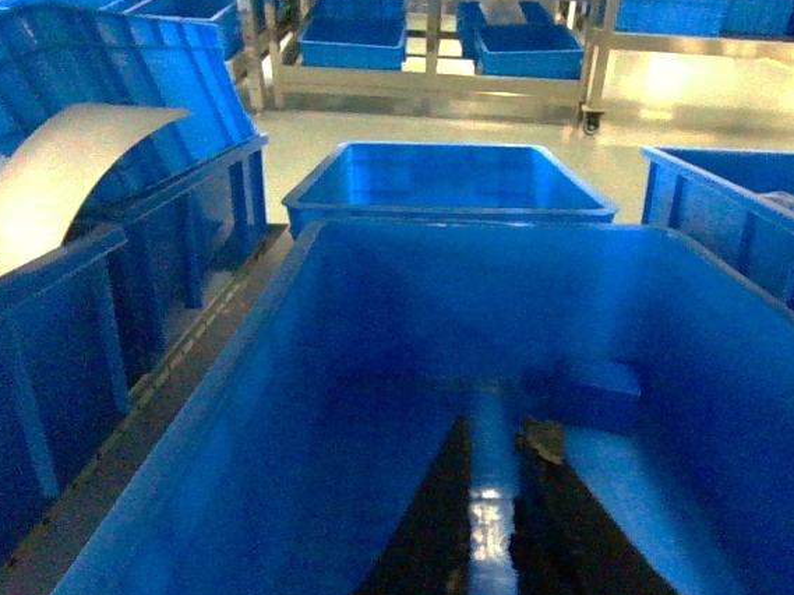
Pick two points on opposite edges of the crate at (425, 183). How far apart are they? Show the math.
Real size ≈ 33.8 cm
Edges: (291, 190), (580, 177)
Apparent size = sqrt((580 - 291)^2 + (190 - 177)^2) = 289 px
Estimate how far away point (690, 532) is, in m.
0.39
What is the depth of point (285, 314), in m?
0.34
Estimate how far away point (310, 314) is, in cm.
41.5
